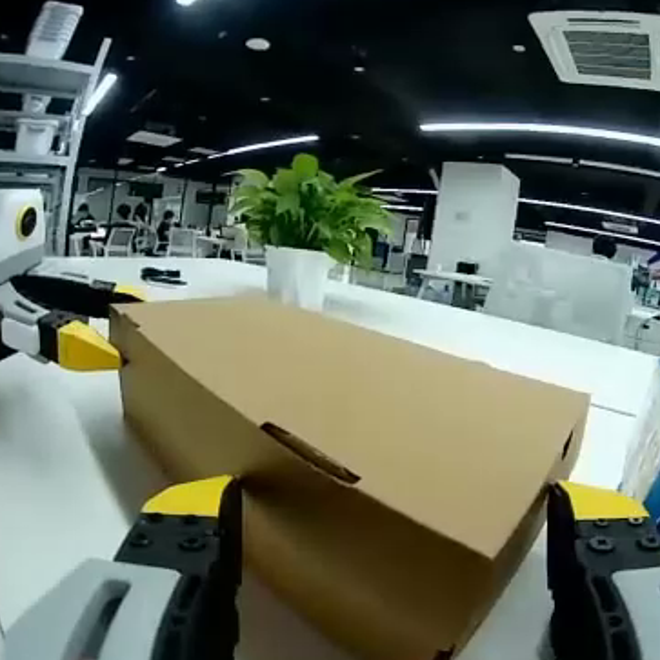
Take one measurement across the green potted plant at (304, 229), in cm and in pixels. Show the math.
Real size ≈ 27.0 cm
Endpoints: (265, 246), (377, 198)
Size in pixels = √((377 − 265)² + (246 − 198)²) = 122 px
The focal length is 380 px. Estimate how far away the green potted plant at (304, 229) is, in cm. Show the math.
Depth = focal length × real size ÷ size in pixels = 380 × 27.0 ÷ 122 = 84.1 cm
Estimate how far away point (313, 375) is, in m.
0.161
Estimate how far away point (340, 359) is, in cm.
18.9
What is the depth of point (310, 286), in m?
0.837
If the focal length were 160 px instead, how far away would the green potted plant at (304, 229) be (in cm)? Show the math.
Depth = focal length × real size ÷ size in pixels = 160 × 27.0 ÷ 122 = 35.4 cm
